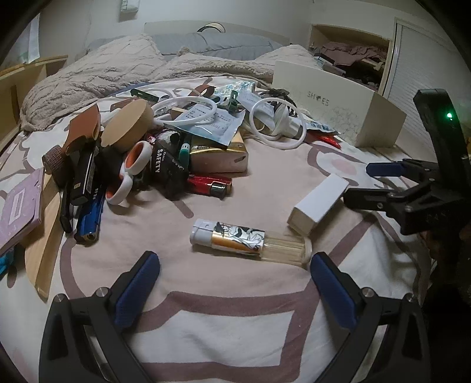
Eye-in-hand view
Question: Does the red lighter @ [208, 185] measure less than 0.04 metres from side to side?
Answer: yes

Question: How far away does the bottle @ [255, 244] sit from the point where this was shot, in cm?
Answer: 9.9

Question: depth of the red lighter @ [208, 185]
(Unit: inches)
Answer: 5.4

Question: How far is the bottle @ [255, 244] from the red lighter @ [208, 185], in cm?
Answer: 6.0

